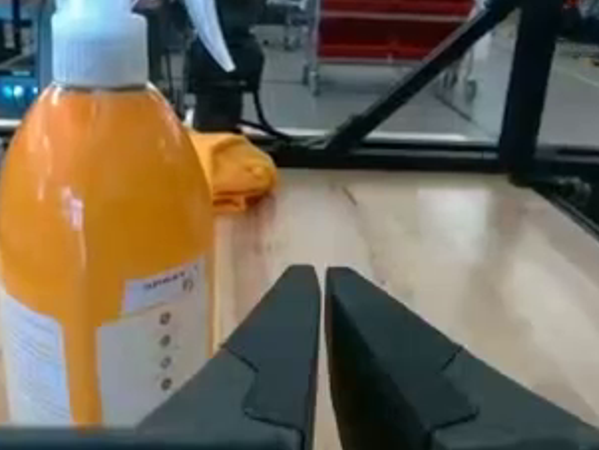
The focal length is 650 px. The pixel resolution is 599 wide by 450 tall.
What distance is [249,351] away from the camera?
7.4 cm

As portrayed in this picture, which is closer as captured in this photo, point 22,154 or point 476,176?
point 22,154

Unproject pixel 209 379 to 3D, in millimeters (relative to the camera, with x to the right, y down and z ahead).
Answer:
(-9, 16, 68)

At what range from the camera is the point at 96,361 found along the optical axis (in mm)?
228

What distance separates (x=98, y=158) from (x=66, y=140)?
12 millimetres

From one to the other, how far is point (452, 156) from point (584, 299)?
32.7 centimetres

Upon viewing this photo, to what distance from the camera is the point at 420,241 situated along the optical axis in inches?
24.41

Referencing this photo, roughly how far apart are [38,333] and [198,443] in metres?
0.211

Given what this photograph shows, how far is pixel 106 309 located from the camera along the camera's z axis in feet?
0.729

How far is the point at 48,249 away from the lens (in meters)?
0.214

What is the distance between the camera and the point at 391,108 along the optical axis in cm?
78.2

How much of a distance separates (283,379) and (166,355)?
18.3 centimetres

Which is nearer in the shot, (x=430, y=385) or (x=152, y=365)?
(x=430, y=385)

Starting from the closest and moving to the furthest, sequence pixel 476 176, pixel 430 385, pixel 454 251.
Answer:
pixel 430 385 < pixel 454 251 < pixel 476 176

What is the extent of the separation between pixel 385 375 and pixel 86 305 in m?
0.168

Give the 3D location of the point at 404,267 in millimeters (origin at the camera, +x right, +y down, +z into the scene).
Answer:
(90, 36, 568)

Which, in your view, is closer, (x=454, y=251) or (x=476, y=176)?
(x=454, y=251)

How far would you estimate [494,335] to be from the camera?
0.477m

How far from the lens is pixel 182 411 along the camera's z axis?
2.44 inches

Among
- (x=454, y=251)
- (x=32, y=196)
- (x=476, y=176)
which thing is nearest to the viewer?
(x=32, y=196)

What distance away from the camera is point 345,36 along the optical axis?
17.281ft

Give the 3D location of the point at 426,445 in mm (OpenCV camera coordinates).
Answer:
(12, 20, 62)
